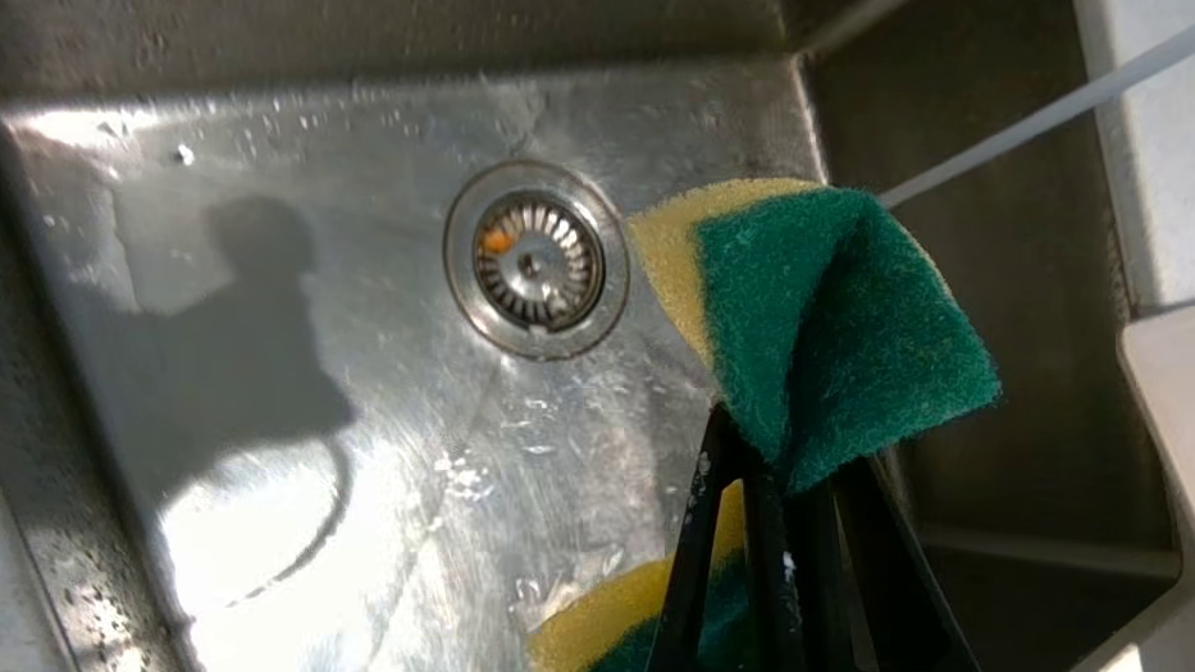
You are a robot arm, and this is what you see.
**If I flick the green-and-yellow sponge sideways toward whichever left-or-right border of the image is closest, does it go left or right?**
right

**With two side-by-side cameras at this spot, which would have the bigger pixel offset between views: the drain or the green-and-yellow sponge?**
the green-and-yellow sponge

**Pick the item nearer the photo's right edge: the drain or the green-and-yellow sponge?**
the green-and-yellow sponge

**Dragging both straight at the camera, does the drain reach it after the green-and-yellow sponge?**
yes

